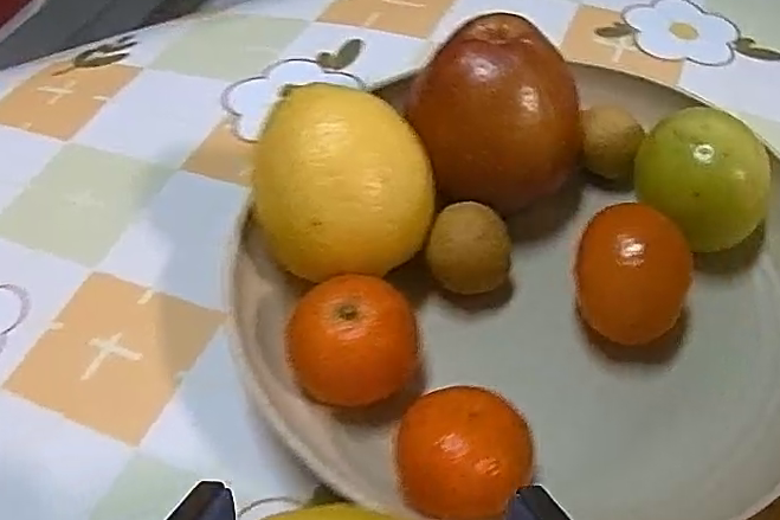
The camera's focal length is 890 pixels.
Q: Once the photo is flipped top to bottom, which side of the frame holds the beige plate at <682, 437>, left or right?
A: right
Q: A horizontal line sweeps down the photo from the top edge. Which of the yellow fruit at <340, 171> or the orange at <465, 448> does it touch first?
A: the yellow fruit
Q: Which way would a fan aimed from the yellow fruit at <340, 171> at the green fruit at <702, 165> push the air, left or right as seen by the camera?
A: right
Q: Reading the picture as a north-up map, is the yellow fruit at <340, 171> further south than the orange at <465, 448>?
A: no
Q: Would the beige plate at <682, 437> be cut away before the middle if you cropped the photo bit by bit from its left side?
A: no
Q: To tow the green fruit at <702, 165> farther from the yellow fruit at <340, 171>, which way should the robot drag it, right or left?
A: right
